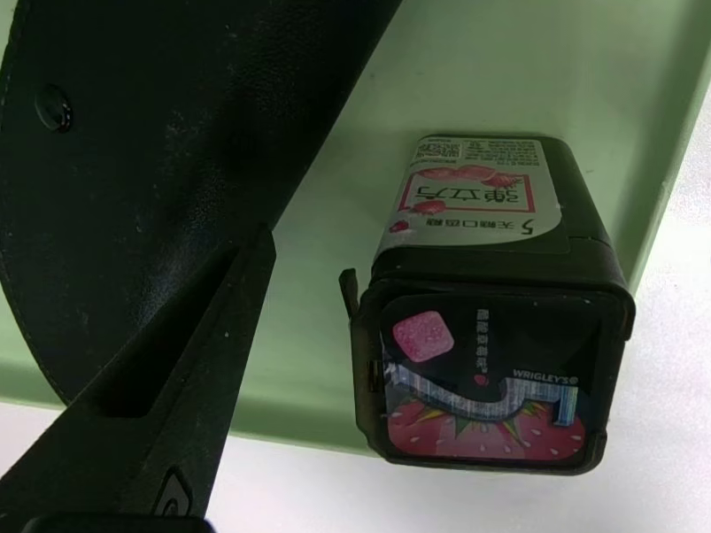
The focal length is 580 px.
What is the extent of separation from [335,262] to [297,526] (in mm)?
130

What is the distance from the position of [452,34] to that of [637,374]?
12.5cm

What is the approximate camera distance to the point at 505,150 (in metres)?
0.131

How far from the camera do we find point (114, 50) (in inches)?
4.91

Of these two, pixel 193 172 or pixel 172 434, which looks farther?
pixel 193 172

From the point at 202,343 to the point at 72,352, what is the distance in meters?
0.096

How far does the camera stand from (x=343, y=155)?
0.164 metres

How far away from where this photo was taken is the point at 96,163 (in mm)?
138

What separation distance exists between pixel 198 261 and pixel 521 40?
97 millimetres

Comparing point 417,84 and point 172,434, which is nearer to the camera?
point 172,434

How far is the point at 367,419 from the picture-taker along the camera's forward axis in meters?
0.099

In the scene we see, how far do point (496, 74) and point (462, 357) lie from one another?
3.46 inches

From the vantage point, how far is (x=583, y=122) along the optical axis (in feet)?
0.481

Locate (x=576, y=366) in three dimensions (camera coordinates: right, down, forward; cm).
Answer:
(3.4, 1.6, 8.5)

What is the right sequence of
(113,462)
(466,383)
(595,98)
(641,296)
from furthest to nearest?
(641,296)
(595,98)
(466,383)
(113,462)

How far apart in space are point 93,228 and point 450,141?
88 mm

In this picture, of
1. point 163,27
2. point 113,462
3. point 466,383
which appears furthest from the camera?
point 163,27

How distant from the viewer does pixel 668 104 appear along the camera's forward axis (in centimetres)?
13.9

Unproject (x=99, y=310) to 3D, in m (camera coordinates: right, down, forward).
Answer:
(-0.064, 0.011, 0.156)

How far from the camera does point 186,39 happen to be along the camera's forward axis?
0.389 ft

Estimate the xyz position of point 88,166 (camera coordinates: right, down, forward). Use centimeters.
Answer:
(-5.9, -2.2, 14.0)

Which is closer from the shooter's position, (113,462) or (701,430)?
(113,462)

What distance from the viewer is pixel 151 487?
0.072 meters
